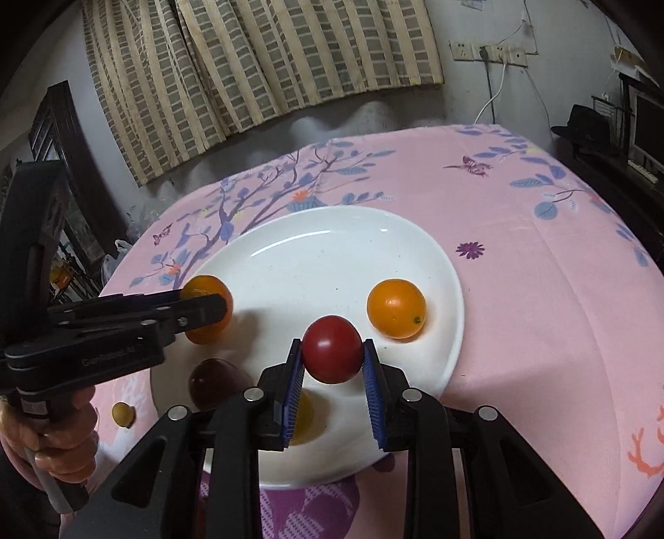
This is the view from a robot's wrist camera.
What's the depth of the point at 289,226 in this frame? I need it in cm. 27 centimeters
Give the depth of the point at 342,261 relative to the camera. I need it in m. 0.23 meters
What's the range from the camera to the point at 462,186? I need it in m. 0.28 meters
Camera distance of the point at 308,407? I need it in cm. 13 centimeters
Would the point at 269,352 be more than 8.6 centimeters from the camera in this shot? yes
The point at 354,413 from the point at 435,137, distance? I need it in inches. 19 inches
